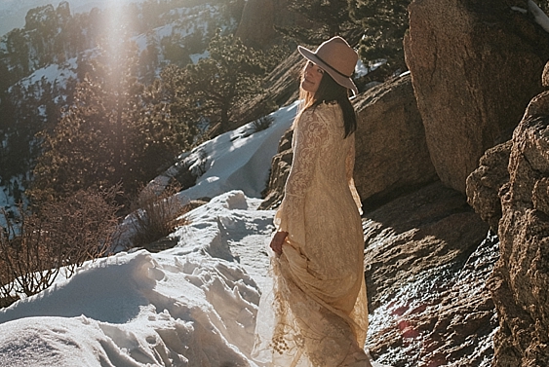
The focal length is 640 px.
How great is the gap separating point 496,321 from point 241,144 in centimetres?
1373

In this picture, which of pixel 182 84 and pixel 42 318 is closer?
pixel 42 318

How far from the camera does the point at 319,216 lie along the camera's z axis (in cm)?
370

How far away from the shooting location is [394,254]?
5.78m

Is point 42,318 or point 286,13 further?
point 286,13

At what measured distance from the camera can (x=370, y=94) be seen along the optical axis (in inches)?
357

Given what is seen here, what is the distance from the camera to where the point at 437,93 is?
20.6 feet

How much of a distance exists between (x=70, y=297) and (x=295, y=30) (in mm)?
18787

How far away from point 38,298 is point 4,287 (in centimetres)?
163

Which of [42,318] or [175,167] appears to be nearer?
[42,318]

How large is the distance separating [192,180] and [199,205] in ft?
17.7

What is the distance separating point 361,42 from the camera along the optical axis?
15.0 m

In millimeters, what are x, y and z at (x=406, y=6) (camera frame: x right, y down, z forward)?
(2658, -3587, 12738)

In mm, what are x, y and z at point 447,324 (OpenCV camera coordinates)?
(1149, 936, 4387)

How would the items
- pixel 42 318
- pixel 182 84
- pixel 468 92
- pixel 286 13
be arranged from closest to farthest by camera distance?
1. pixel 42 318
2. pixel 468 92
3. pixel 182 84
4. pixel 286 13

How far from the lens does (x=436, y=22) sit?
6.00 metres

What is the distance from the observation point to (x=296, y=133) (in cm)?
370

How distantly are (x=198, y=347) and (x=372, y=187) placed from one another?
4.19 meters

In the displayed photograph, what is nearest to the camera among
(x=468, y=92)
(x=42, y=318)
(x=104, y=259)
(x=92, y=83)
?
(x=42, y=318)

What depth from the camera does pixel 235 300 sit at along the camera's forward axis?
532cm

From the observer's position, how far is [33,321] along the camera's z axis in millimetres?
3216

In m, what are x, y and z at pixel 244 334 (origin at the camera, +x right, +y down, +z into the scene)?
(-0.23, 1.12, 4.88)

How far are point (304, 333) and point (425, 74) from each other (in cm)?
356
